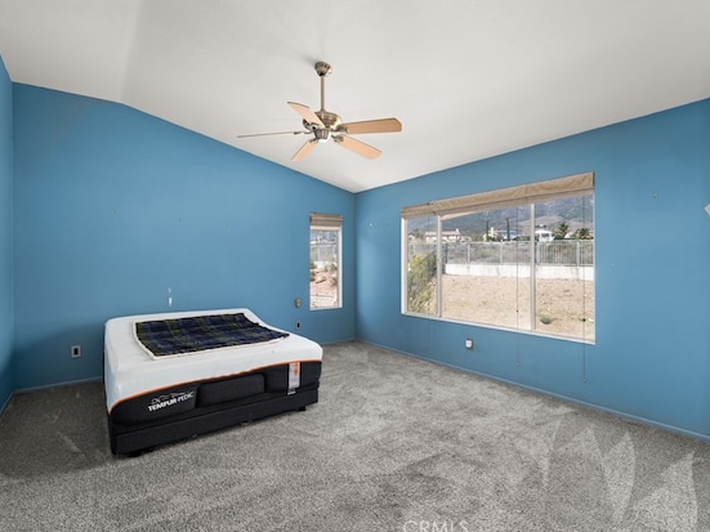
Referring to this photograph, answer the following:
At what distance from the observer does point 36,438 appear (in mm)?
2887

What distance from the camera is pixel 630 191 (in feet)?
10.7

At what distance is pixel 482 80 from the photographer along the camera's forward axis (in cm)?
293

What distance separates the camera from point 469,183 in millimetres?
4597

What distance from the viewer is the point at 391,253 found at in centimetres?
571

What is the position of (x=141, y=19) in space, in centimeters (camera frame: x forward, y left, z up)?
(286, 158, 182)

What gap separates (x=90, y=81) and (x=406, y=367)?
15.2 feet

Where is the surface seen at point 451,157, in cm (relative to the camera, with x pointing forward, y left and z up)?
(450, -113, 126)

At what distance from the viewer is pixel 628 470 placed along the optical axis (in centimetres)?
246

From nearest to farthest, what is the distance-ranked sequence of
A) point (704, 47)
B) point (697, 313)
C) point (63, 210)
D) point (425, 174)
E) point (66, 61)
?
1. point (704, 47)
2. point (697, 313)
3. point (66, 61)
4. point (63, 210)
5. point (425, 174)

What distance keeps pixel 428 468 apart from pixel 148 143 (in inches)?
179

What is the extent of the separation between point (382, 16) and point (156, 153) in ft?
11.2

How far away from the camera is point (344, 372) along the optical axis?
14.9 ft

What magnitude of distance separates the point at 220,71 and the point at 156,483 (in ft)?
10.3

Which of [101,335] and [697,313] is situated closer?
[697,313]

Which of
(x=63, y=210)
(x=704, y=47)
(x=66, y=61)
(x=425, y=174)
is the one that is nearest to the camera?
(x=704, y=47)

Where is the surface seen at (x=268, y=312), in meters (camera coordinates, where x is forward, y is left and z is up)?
(5.49, 1.22, -0.66)

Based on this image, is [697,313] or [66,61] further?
[66,61]

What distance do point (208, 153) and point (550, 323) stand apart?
453 centimetres

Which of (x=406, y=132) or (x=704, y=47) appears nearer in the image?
(x=704, y=47)

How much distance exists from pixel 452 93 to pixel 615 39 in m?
1.13

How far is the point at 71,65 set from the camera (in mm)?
3552

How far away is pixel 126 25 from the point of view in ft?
9.67
